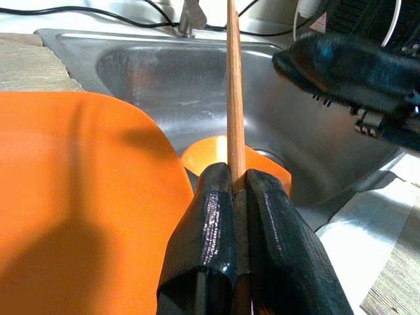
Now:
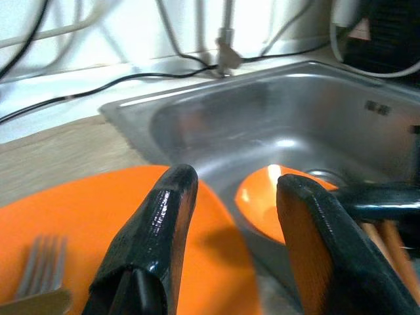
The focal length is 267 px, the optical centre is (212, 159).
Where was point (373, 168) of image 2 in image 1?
[311, 155]
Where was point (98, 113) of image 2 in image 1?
[32, 34]
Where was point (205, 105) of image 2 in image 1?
[161, 61]
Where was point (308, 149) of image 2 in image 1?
[255, 129]
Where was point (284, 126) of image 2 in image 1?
hidden
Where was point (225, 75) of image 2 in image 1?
[186, 35]
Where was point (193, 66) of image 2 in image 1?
[154, 18]
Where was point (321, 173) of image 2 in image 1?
[265, 153]
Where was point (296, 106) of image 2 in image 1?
[251, 85]
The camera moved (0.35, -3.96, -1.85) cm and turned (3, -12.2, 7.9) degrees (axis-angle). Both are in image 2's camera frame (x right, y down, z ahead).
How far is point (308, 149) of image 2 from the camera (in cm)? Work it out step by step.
Match in image 1: (255, 129)
Lens distortion: small
Without the rotation = (255, 129) rotated by (-3, 12.2, -7.9) degrees = (312, 132)
Parallax in y = 132 - 149 = -17 px
Pixels from centre = 132 - 159 = -27 px
Depth = (focal length * move down - pixels from centre * move ahead) / parallax = (267 * (-3.96) - (-27) * (-1.85)) / (-17) = (-1057.32 - 49.95) / (-17) = -1107.27 / (-17) = 65.1 cm
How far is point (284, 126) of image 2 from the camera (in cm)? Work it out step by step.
Match in image 1: hidden, so can't triangulate
Estimated depth: about 66.3 cm
